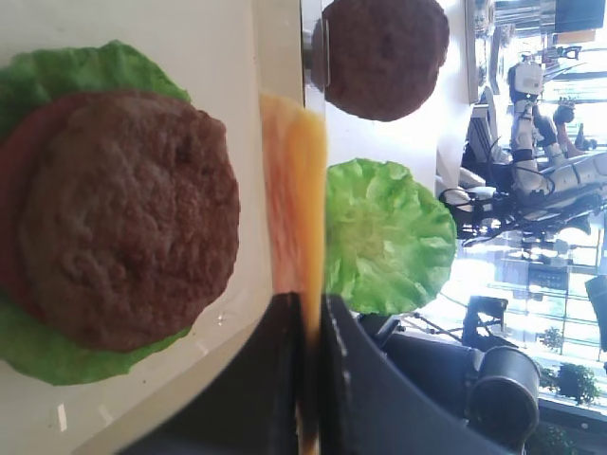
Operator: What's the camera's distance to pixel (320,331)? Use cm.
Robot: ~10.1 centimetres
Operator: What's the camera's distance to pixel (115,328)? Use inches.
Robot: ~5.6 inches
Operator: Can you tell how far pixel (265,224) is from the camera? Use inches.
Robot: ~11.4 inches
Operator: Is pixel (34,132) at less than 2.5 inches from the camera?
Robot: nope
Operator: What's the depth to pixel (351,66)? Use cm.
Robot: ~30.4 centimetres
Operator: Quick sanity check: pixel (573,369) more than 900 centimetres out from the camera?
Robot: nope
